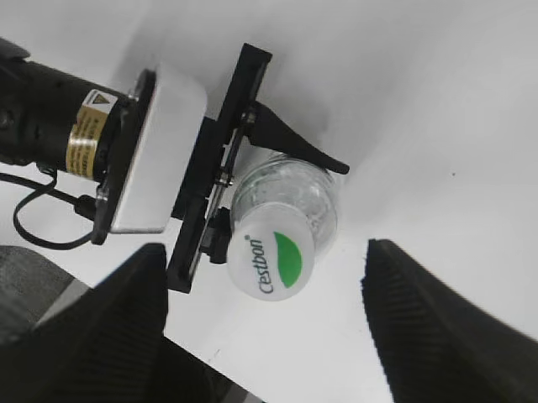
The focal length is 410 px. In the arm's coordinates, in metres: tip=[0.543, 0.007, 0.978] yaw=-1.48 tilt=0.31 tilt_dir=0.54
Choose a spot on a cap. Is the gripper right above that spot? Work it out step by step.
Cap: at (271, 252)
Where the gripper would land: (275, 245)
Offset right in the picture ≈ -0.002 m
Offset up in the picture ≈ -0.003 m
Picture right, in the arm's axes = (cos(yaw), sin(yaw)) = (cos(-1.48), sin(-1.48)) = (0.091, -0.996)
Picture up, in the arm's axes = (-sin(yaw), cos(yaw)) = (0.996, 0.091)
Move = offset right * picture right + offset up * picture up = -0.002 * (0.091, -0.996) + (-0.003) * (0.996, 0.091) = (-0.003, 0.002) m
Goal = tip + move = (0.543, 0.007) + (-0.003, 0.002) = (0.540, 0.009) m
Length of the move = sqrt((-0.003)^2 + 0.002^2) = 0.004 m
Lined up (within 0.02 m)? 0.004 < 0.02, so yes
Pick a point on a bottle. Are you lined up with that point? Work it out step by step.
Bottle: at (282, 216)
Where the gripper would land: (275, 245)
Offset right in the picture ≈ 0.002 m
Offset up in the picture ≈ 0.009 m
Picture right, in the arm's axes = (cos(yaw), sin(yaw)) = (cos(-1.48), sin(-1.48)) = (0.091, -0.996)
Picture up, in the arm's axes = (-sin(yaw), cos(yaw)) = (0.996, 0.091)
Move = offset right * picture right + offset up * picture up = 0.002 * (0.091, -0.996) + 0.009 * (0.996, 0.091) = (0.009, -0.001) m
Goal = tip + move = (0.543, 0.007) + (0.009, -0.001) = (0.552, 0.006) m
Length of the move = sqrt(0.009^2 + (-0.001)^2) = 0.009 m
Lined up (within 0.02 m)? 0.009 < 0.02, so yes
